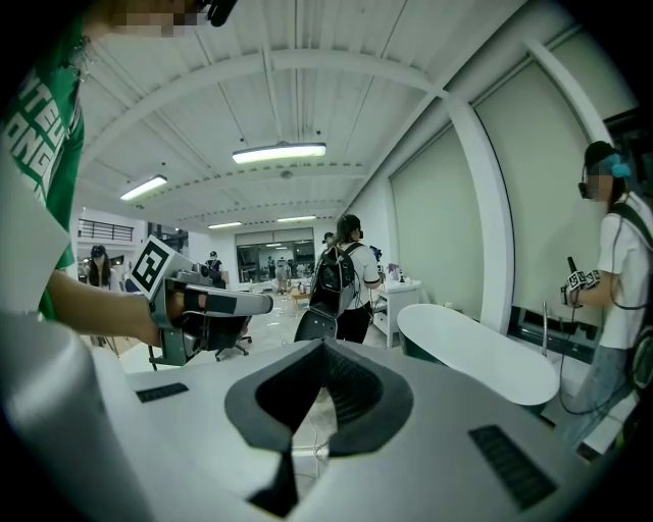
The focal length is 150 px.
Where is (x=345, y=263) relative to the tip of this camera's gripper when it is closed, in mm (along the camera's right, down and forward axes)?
(125, -56, 838)

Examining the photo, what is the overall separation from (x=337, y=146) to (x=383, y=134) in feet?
2.28

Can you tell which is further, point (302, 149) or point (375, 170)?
point (375, 170)

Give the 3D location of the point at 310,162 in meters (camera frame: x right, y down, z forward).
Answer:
(-0.269, -1.769, 2.399)

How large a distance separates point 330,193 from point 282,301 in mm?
3339

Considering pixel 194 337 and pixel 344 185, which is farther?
pixel 344 185

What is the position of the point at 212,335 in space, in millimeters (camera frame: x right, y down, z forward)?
(-157, 100, 175)

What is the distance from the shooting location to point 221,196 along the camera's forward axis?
312.0 centimetres

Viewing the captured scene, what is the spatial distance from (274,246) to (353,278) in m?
4.02

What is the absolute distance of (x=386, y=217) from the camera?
2.47 metres

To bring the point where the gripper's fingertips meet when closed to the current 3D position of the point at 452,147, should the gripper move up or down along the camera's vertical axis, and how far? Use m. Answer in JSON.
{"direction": "up", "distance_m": 1.288}

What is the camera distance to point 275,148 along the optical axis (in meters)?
1.53

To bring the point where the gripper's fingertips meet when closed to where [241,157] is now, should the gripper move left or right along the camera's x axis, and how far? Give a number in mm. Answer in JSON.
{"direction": "left", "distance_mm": 1046}

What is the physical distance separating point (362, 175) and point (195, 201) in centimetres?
393.6

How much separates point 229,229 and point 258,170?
2830 millimetres

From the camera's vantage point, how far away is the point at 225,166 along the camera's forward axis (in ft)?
6.85

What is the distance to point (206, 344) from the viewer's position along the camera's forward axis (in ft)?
0.56

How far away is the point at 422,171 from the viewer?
1654mm

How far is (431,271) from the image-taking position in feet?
5.79

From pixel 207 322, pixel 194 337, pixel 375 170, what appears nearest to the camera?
pixel 194 337

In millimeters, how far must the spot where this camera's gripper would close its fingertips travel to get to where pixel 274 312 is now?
3738

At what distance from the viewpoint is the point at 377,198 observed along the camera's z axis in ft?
8.88

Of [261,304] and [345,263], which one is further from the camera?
[345,263]

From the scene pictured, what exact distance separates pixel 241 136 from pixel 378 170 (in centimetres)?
227.8

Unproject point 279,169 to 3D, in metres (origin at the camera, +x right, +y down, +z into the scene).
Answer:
(-0.832, -1.670, 2.421)

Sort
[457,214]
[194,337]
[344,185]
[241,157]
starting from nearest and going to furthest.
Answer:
1. [194,337]
2. [457,214]
3. [241,157]
4. [344,185]

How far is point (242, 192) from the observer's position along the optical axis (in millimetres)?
3132
